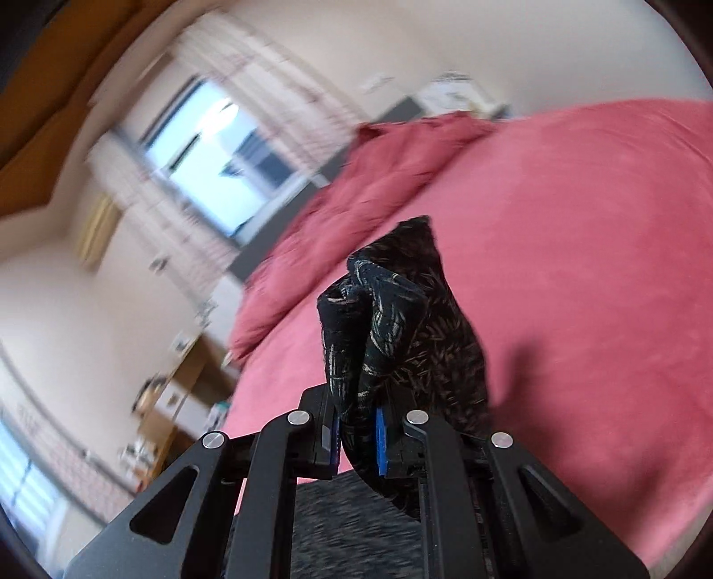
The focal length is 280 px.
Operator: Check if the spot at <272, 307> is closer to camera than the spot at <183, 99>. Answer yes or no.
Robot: yes
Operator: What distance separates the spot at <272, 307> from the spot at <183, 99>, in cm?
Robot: 182.8 cm
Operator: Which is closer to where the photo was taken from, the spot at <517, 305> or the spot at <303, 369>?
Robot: the spot at <517, 305>
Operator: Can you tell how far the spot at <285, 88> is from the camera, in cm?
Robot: 139.4 cm
